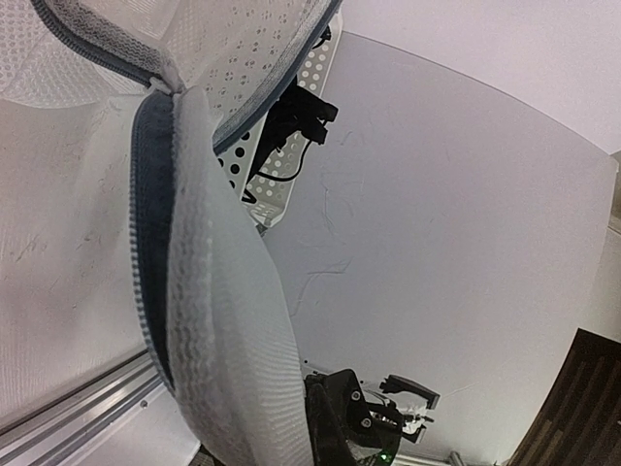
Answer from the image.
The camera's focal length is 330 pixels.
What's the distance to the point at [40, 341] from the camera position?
I'd estimate 17.7 centimetres.
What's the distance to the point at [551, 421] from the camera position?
I'd estimate 161.7 centimetres.
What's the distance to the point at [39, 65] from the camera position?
I'd estimate 11.8 centimetres.
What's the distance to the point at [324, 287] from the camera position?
I'd estimate 80.2 centimetres.
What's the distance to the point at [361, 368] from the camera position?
I'd estimate 79.0 centimetres.
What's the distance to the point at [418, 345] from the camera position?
I'd estimate 77.5 centimetres.
